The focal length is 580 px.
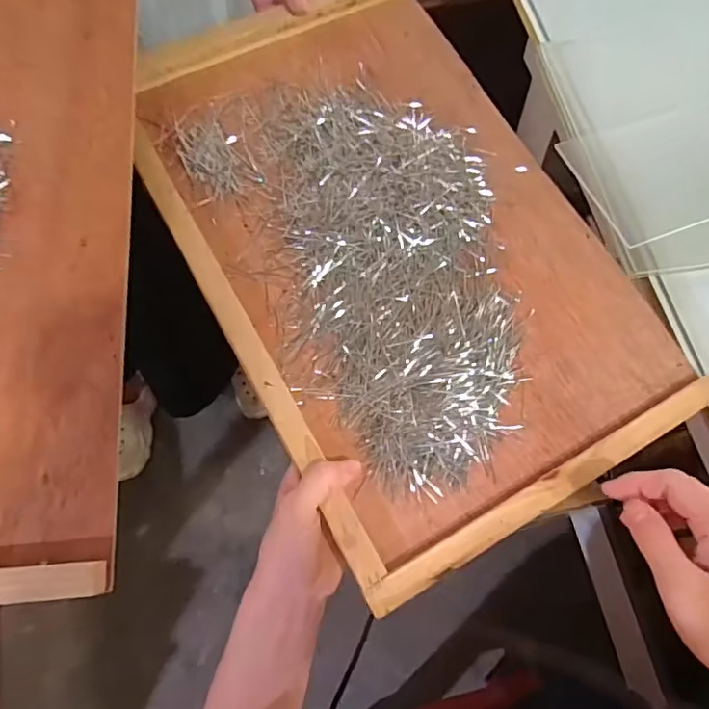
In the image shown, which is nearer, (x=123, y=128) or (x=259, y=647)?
(x=259, y=647)

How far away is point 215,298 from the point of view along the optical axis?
430 mm

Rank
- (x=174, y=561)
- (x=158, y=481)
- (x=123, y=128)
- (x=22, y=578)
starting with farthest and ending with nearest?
(x=158, y=481), (x=174, y=561), (x=123, y=128), (x=22, y=578)

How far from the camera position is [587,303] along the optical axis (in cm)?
45.0

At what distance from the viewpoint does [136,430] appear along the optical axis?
4.240ft

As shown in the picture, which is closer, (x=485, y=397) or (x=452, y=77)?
(x=485, y=397)

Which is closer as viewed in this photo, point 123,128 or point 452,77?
point 123,128

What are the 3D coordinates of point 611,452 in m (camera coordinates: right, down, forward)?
(0.183, 0.070, 0.395)

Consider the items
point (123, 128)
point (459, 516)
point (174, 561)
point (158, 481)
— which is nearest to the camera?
point (459, 516)

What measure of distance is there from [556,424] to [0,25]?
1.637 feet

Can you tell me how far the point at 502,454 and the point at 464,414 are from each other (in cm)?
4.0

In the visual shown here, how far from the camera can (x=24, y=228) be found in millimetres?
411

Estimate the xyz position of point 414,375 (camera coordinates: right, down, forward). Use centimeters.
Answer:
(4.4, 1.5, 41.4)

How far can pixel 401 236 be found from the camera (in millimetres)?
458

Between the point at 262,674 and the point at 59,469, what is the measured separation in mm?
179

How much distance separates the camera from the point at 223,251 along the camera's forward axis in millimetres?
464

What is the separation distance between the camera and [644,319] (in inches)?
17.58

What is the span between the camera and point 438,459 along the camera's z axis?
39.8 cm

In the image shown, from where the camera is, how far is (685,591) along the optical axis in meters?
0.288

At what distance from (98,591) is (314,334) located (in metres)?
0.214

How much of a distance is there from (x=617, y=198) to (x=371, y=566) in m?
0.469

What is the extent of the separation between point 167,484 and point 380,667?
1.957 feet

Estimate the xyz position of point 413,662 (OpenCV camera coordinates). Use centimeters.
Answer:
(11.8, 60.3, 111.0)
